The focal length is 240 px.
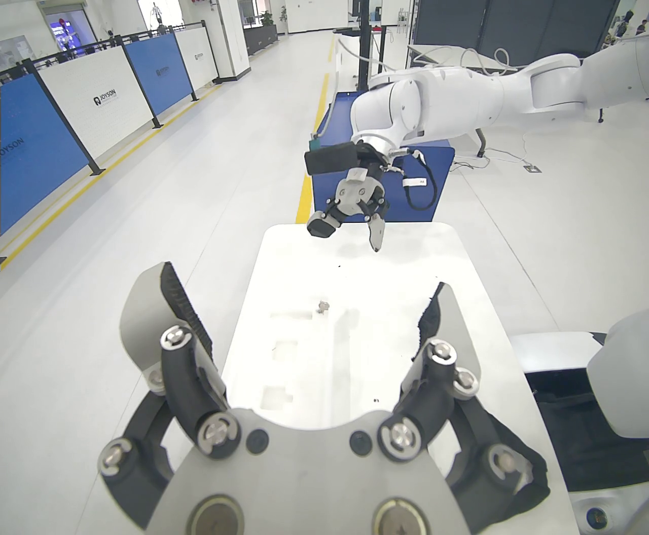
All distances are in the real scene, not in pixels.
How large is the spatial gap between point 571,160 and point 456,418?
11.265 ft

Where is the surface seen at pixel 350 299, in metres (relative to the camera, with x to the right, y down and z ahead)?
(0.095, 0.070, 0.589)

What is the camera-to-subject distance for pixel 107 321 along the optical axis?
1.314 meters

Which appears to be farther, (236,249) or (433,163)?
(236,249)

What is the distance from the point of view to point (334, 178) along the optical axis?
0.748 m

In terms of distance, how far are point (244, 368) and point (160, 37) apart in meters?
4.886

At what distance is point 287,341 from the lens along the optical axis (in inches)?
19.53

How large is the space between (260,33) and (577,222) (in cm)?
718.2

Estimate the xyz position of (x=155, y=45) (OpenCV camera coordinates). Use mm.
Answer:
(-2182, -3156, 3126)

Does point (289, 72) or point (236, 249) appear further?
point (289, 72)

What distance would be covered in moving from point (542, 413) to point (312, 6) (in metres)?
8.281

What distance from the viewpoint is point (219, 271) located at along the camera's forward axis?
1.497 meters

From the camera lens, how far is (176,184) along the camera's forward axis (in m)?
2.240

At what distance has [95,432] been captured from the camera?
3.130 ft

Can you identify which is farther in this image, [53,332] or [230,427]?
[53,332]

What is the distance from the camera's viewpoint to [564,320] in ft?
3.784

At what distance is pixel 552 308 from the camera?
3.948ft

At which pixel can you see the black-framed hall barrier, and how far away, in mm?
(108, 96), 2588 mm
